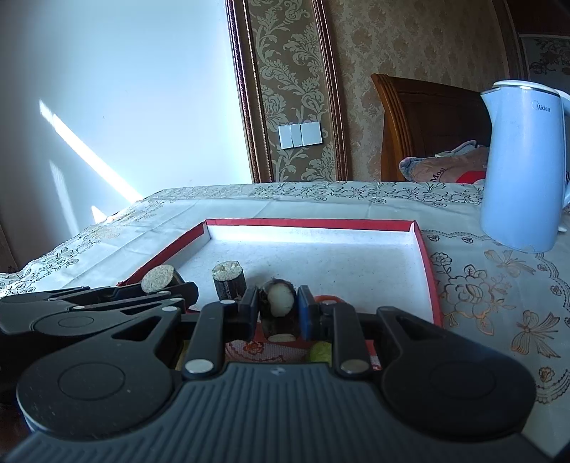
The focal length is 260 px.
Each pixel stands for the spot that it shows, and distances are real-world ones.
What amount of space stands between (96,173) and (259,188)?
2.250 ft

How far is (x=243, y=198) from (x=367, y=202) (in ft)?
0.942

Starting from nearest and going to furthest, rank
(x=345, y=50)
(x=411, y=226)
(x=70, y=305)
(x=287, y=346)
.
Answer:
(x=70, y=305) < (x=287, y=346) < (x=411, y=226) < (x=345, y=50)

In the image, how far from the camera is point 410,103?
105.8 centimetres

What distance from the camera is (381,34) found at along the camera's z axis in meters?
1.002

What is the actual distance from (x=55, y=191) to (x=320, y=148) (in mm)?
1123

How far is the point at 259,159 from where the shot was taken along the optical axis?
96.4 cm

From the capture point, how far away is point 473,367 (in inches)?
1.81

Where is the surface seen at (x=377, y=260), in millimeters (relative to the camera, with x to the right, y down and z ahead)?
(121, 42, 302)

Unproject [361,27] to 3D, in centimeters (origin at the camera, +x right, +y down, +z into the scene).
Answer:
(40.2, -94.1, 96.0)

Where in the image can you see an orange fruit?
(326, 298)

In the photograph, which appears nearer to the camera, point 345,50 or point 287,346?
point 287,346

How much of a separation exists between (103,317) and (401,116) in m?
1.262

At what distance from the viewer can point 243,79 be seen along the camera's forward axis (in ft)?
2.775

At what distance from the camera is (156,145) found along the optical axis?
89.8 cm

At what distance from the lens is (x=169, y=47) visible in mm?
776

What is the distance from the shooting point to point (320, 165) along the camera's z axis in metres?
1.059

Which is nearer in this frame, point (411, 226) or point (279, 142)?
point (411, 226)
